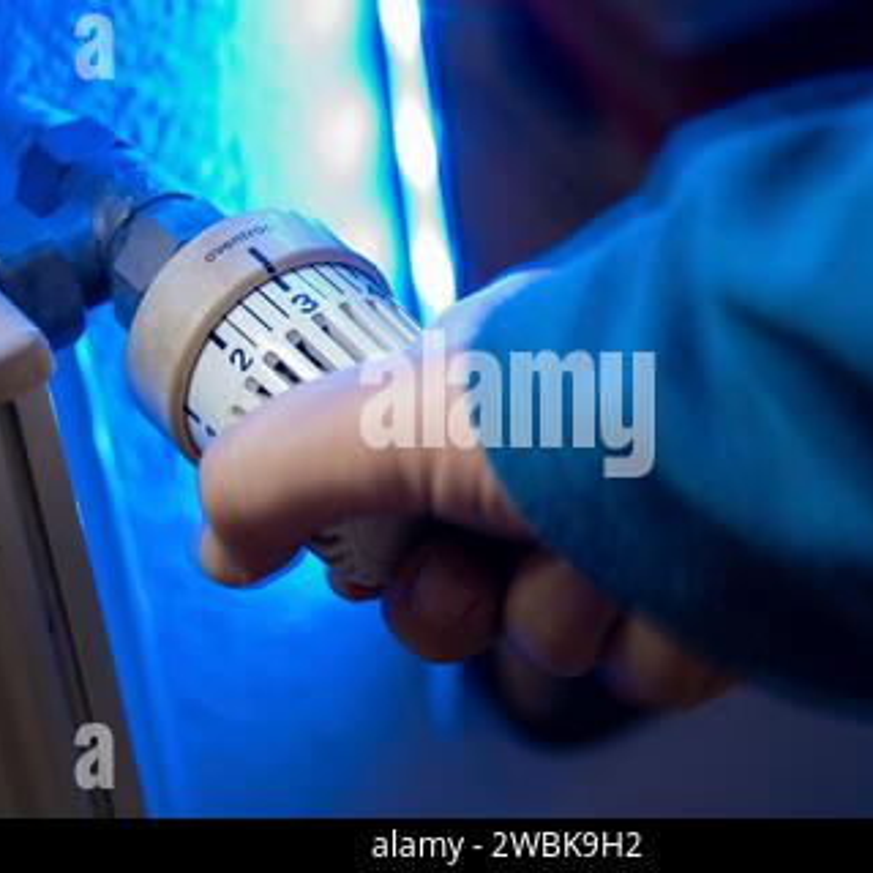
How far into the scene is the thermostatic radiator valve, counting from the camera in metres?
0.460 metres.

For this photo, is the spot at pixel x=386, y=235 or the spot at pixel x=205, y=369 closer to the camera?
The spot at pixel x=205, y=369.

What is the depth value of the numbered dial at x=265, y=345 in metres?
0.450 metres.

How far is the spot at pixel x=255, y=47 from me, looking through this camera in metres?
0.527 metres.

Compute the depth of the spot at pixel x=75, y=598 in camera coordinates. (in metres)
0.498 metres.

The thermostatic radiator valve at x=181, y=290 and the spot at pixel x=255, y=47: distance in metres?
0.086 metres.

